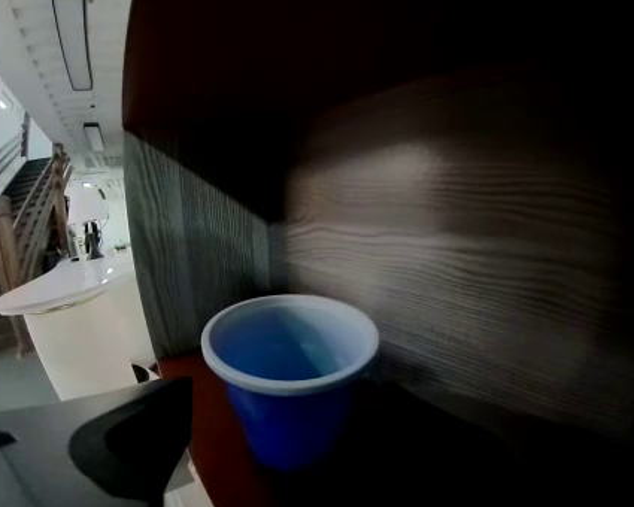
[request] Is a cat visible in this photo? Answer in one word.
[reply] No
[request] Please identify which of the point at column 224, row 298 and the point at column 466, row 134 is nearest the camera.
[reply] the point at column 466, row 134
[request] Assess if the point at column 345, row 182 is at a larger distance from the camera than the point at column 482, row 276.
[reply] yes
[request] what is distance of the point at column 148, row 194 to the camera
[reply] about 14.9 centimetres
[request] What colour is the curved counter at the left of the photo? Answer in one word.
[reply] White
[request] Give the depth of the side panel at column 200, row 261 relative to the camera.
[reply] about 18.5 centimetres
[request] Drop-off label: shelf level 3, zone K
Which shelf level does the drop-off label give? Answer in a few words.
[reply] Shelf level 3
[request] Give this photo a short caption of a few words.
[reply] A blue cup in a wood-grain shelf
